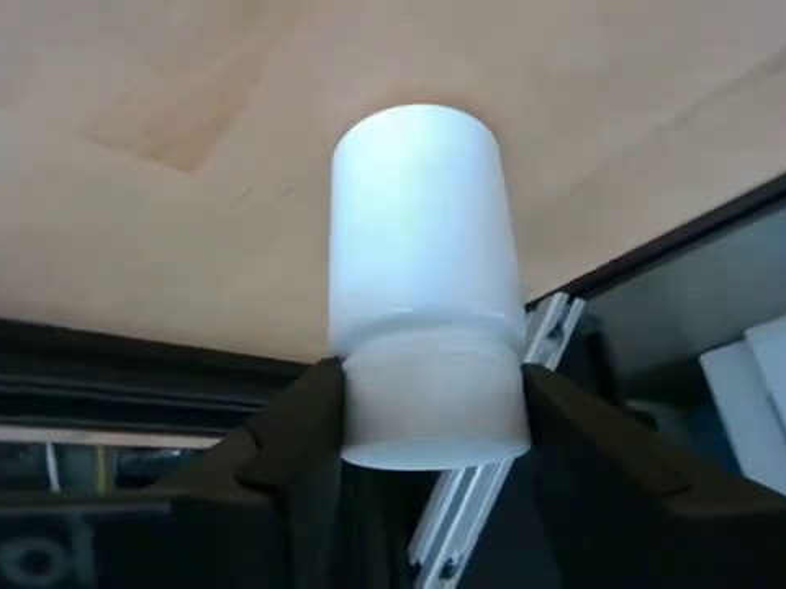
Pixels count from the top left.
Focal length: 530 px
How far away from the fingertips is the small whitish pill bottle at x=420, y=278 (meters)? A rough figure will do. Answer: The separation between the fingertips and the small whitish pill bottle at x=420, y=278 measures 0.03 meters.
